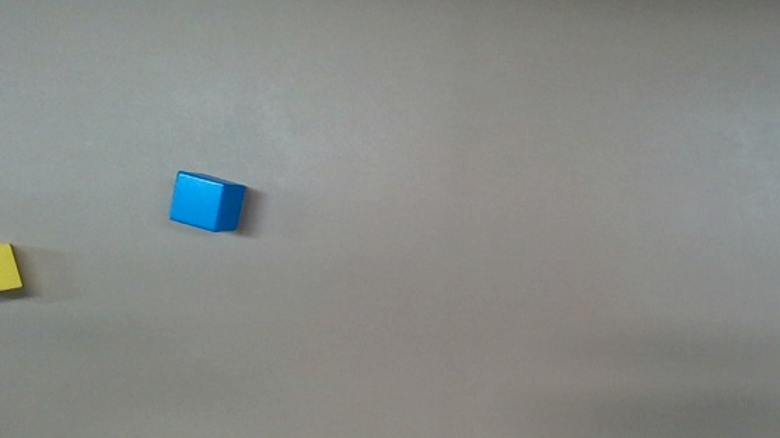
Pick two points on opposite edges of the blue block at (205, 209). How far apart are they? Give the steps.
True size ~ 5.0 cm
Edge pixels: (201, 227), (213, 178)
Size in pixels = sqrt((213 - 201)**2 + (227 - 178)**2) = 50 px
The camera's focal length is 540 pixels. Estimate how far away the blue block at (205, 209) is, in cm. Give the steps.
Distance = focal length * true size / size in pixels = 540 * 5.0 / 50 = 54.0 cm
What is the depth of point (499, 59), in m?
0.548
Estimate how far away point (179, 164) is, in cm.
57.8
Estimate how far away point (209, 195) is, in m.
0.532
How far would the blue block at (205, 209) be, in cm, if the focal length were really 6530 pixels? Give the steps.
Distance = focal length * true size / size in pixels = 6530 * 5.0 / 50 = 653.0 cm
